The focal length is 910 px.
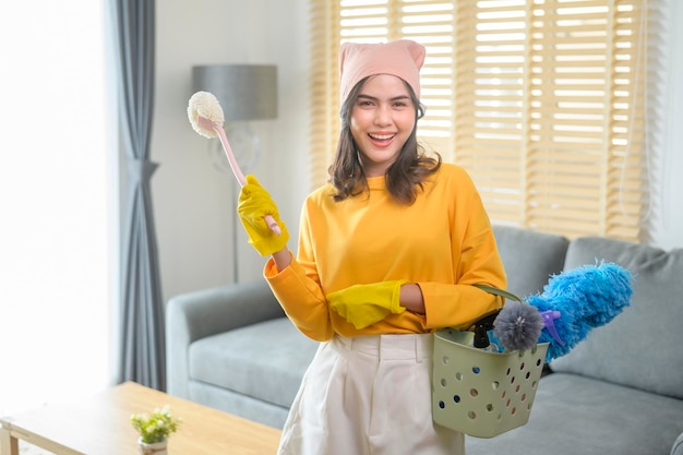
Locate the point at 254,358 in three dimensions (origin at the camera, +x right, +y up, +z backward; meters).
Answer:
(-0.31, -0.47, -3.29)

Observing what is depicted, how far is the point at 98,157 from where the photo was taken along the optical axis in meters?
3.84

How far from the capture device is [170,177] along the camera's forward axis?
418cm

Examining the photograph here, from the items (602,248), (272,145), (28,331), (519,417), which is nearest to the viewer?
(519,417)

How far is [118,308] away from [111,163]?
0.62 m

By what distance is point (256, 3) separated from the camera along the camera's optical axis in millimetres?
4406

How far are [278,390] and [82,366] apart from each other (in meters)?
1.12

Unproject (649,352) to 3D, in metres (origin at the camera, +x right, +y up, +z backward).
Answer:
(0.96, -0.39, -2.84)

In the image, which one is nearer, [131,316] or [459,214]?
[459,214]

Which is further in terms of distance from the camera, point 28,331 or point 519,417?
point 28,331

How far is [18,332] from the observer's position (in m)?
3.62

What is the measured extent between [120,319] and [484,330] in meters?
2.51

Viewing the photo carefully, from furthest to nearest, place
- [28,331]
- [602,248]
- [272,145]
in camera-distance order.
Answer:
[272,145]
[28,331]
[602,248]

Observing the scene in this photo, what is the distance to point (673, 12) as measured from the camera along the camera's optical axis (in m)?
3.12

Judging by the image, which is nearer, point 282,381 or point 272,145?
point 282,381

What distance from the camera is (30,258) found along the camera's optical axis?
3.62 meters

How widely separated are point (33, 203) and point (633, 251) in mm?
2274

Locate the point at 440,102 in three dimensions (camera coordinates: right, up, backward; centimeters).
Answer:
(41, 52, -381)

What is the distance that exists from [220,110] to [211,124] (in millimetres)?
40

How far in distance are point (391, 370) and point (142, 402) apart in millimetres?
1367

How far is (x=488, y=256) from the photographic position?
1808mm

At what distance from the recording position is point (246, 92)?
391cm

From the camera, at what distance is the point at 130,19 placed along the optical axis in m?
3.77
